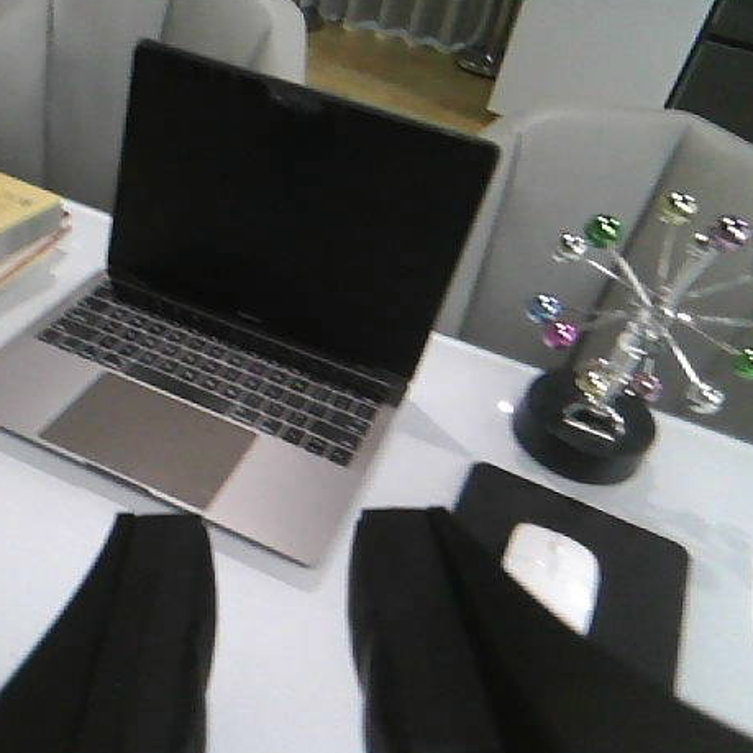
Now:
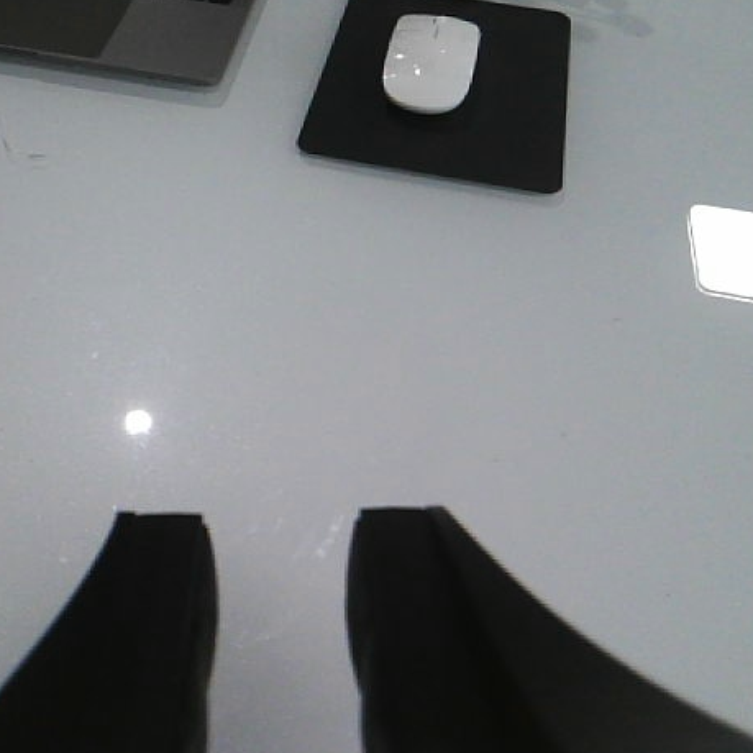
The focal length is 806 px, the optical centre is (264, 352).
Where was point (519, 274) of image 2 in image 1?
out of view
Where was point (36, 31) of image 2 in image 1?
[155, 462]
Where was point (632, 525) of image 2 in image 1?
out of view
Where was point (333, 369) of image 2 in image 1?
out of view
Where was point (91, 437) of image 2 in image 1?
out of view
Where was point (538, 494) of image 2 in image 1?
out of view
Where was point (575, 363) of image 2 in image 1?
out of view
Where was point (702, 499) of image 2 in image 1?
out of view
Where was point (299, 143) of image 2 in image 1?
hidden
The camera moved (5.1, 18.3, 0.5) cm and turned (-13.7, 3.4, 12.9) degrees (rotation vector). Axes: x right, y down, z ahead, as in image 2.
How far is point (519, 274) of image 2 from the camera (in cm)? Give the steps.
Match in image 1: out of view, so can't triangulate
Estimated depth ~ 44.7 cm
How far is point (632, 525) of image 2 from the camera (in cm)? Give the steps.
Match in image 1: out of view, so can't triangulate
Estimated depth ~ 35.7 cm
